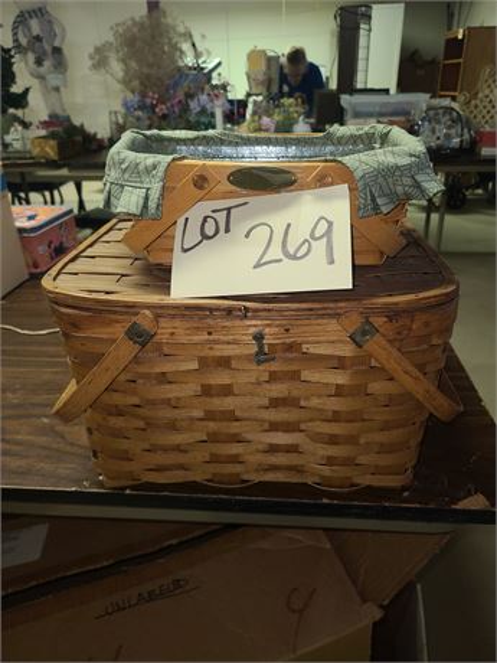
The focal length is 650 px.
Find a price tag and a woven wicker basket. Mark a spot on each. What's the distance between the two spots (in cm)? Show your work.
Price tag: pixel (264, 245), depth ≈ 67.1 cm
Woven wicker basket: pixel (254, 371), depth ≈ 67.6 cm
Difference in the image plane ≈ 13.0 cm
Depth difference = 67.6 − 67.1 = 0.5 cm
Straight-line distance = √(difference in the image plane² + depth difference²) = √(13.0² + 0.5²) = 13.0 cm
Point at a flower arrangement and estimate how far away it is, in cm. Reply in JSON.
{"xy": [159, 75], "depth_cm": 276.9}
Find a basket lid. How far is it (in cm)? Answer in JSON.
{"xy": [150, 283], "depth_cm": 70.2}
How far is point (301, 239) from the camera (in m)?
0.666
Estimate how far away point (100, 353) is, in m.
0.678
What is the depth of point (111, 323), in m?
0.658
